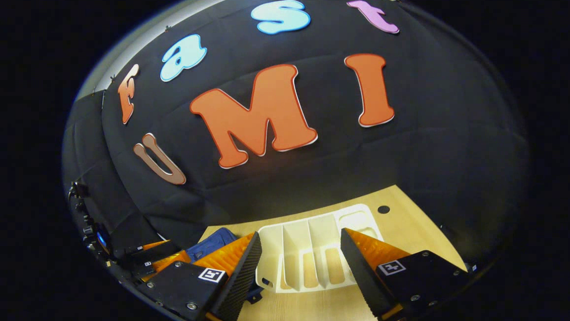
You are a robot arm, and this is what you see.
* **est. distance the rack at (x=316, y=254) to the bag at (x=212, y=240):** 42.3 centimetres.
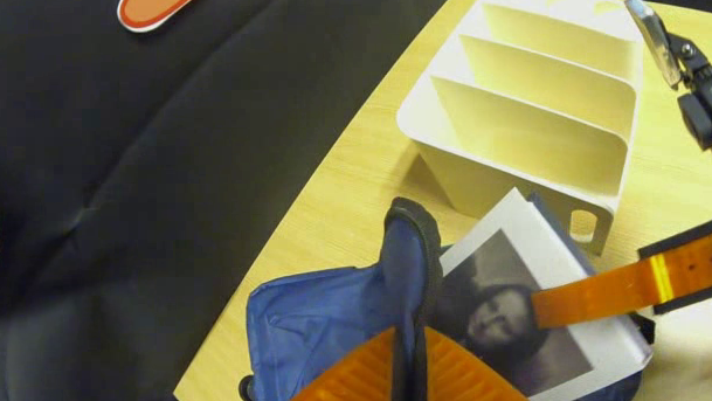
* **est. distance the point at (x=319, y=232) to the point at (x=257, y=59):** 30.7 centimetres.
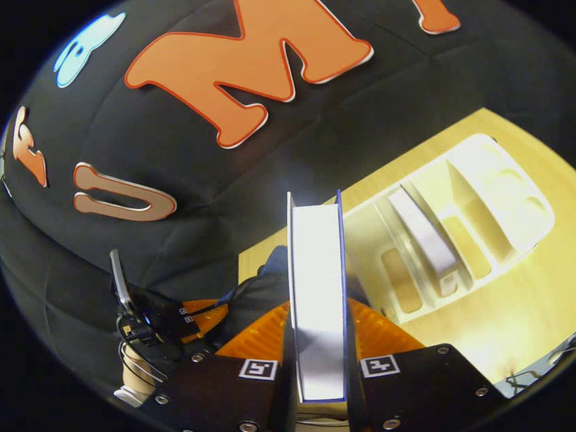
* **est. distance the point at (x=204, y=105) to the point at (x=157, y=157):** 15.8 centimetres.
